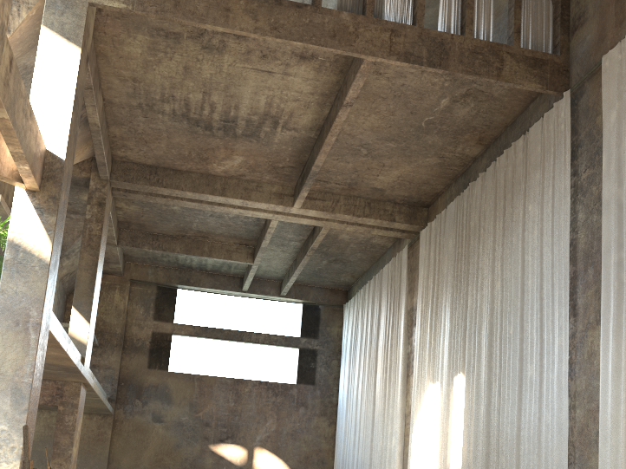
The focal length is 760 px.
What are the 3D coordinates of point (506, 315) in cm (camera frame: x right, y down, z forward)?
(363, 150, 1411)

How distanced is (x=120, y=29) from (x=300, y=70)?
3.23m

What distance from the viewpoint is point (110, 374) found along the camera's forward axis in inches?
1040

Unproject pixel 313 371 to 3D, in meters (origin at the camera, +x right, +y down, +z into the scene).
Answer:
(0.01, 5.11, 28.12)

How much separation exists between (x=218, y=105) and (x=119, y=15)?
3116 millimetres

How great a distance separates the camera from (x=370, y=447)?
860 inches

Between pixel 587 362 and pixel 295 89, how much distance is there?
764cm

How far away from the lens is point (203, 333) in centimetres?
2779

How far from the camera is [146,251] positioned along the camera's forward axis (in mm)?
26339

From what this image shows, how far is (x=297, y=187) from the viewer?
19.3m

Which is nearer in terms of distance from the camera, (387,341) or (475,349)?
(475,349)

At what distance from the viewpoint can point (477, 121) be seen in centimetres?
1587

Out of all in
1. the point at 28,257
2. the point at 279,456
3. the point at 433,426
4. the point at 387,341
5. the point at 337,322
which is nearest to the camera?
the point at 28,257

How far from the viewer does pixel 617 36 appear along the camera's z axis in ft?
40.0

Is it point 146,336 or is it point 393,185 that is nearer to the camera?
point 393,185

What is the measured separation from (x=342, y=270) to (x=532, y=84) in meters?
14.0

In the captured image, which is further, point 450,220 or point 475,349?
point 450,220

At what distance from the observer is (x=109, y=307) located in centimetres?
2713

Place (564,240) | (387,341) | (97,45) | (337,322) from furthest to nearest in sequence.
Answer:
(337,322) > (387,341) > (97,45) > (564,240)

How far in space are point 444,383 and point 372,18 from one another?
7.96 m

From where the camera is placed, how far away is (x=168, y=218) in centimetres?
2290

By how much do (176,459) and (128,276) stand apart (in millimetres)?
6785

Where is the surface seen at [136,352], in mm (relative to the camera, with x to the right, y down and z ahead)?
(-6311, 4210, 27115)
